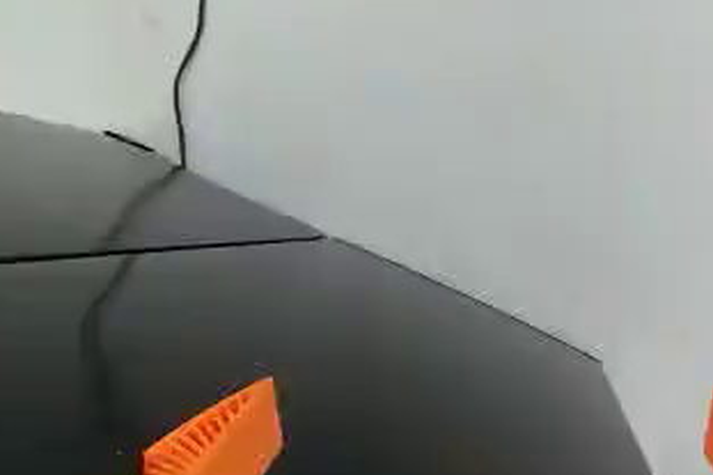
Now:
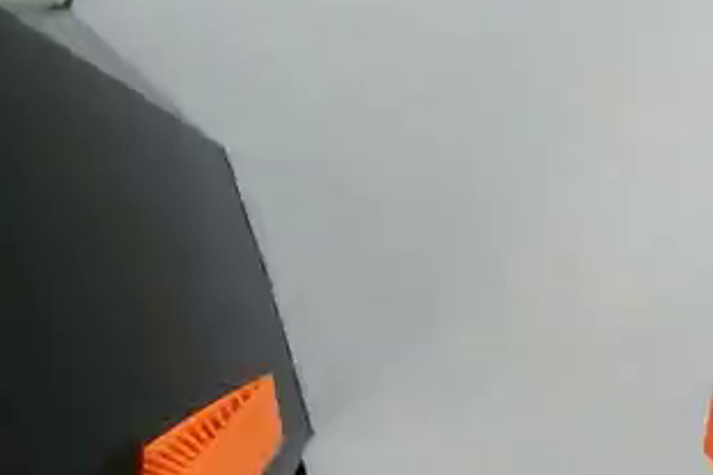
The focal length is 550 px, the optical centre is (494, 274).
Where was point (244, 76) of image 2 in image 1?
[340, 169]
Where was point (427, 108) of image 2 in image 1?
[511, 133]
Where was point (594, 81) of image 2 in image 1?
[677, 34]
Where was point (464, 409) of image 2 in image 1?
[641, 416]
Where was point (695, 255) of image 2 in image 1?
out of view
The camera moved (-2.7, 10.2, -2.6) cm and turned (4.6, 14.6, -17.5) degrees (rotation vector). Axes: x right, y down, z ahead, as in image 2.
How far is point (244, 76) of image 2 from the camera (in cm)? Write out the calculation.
Match in image 1: (340, 169)
Lens distortion: small
With the camera's turn undone = (340, 169) rotated by (-4.6, -14.6, 17.5) degrees = (217, 138)
Parallax in y = 138 − 76 = 62 px
Pixels from centre = 138 − 274 = -136 px
Depth = (focal length × move down − pixels from centre × move ahead) / parallax = (550 × 10.2 − (-136) × (-2.6)) / 62 = (5610 − 353.6) / 62 = 5256.4 / 62 = 84.8 cm
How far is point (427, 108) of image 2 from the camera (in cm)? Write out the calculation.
Match in image 1: (511, 133)
Lens distortion: small
With the camera's turn undone = (511, 133) rotated by (-4.6, -14.6, 17.5) degrees = (407, 167)
Parallax in y = 167 − 108 = 59 px
Pixels from centre = 167 − 274 = -107 px
Depth = (focal length × move down − pixels from centre × move ahead) / parallax = (550 × 10.2 − (-107) × (-2.6)) / 59 = (5610 − 278.2) / 59 = 5331.8 / 59 = 90.4 cm
